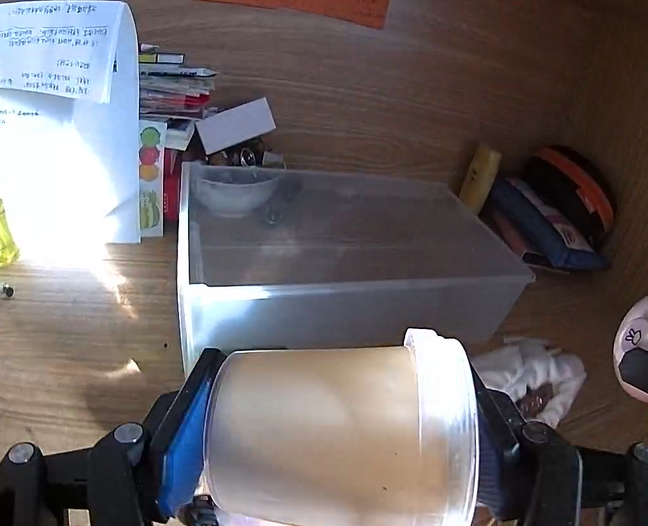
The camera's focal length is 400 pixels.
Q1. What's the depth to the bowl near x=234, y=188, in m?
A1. about 0.333 meters

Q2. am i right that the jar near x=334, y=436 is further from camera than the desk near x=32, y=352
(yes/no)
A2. no

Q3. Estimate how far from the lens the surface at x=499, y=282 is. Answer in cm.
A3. about 26.6 centimeters

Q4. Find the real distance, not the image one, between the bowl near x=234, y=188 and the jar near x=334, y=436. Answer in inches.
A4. about 11.1 inches

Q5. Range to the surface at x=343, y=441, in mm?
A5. about 84 millimeters

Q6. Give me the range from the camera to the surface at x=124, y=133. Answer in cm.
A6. about 27.5 centimeters

